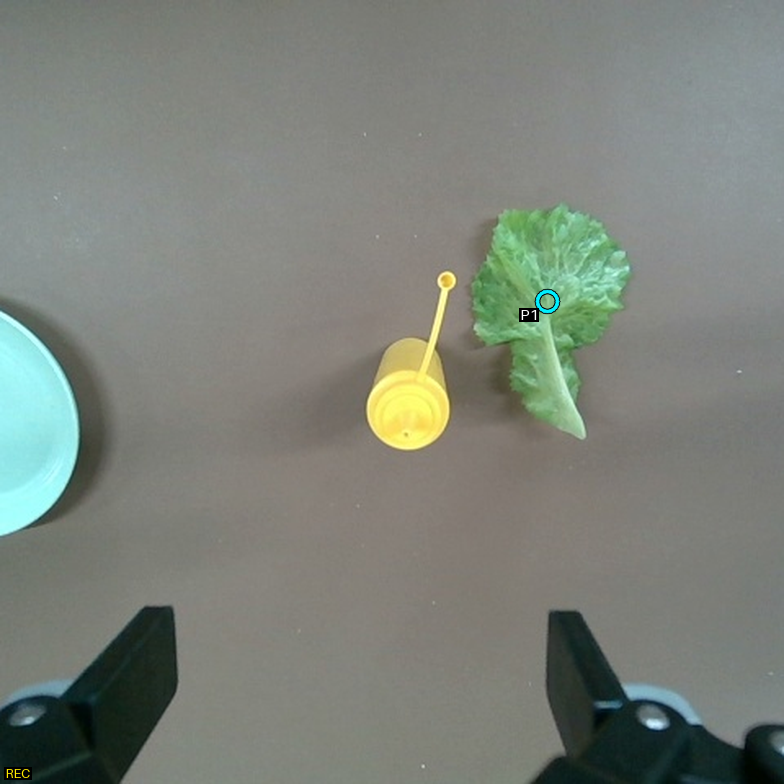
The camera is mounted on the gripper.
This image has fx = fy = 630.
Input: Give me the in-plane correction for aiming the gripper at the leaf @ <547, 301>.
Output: right 11.6cm and up 9.3cm
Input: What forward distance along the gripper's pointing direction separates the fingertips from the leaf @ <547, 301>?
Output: 31.3cm
